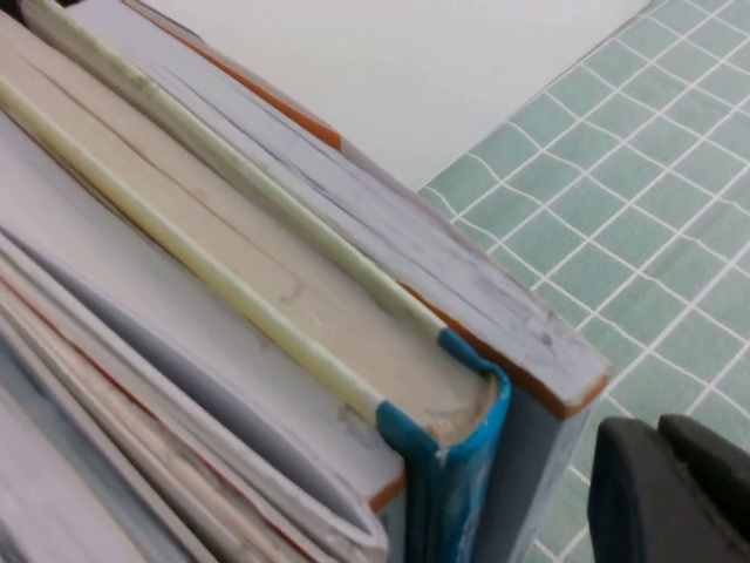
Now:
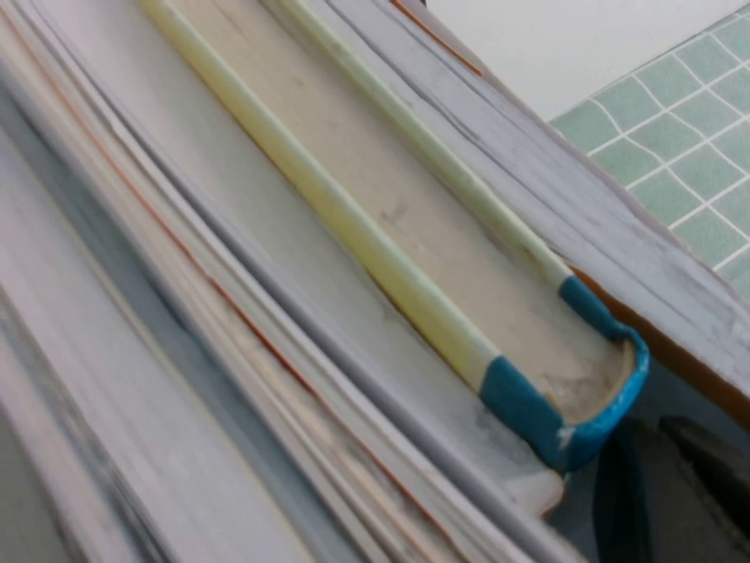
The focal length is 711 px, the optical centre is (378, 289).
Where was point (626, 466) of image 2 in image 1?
on the gripper
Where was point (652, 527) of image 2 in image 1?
on the gripper
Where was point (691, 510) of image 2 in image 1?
on the gripper
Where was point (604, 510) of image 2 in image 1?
on the gripper
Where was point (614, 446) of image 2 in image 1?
on the gripper
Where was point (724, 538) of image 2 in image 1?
on the gripper
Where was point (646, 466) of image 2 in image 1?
on the gripper
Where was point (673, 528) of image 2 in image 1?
on the gripper
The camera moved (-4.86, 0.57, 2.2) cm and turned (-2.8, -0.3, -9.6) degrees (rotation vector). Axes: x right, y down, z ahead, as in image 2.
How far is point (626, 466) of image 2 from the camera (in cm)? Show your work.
In image 1: it moves with the camera, so can't triangulate
Estimated depth ≈ 9.9 cm
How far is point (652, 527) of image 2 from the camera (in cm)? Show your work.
In image 1: it moves with the camera, so can't triangulate
Estimated depth ≈ 8.2 cm
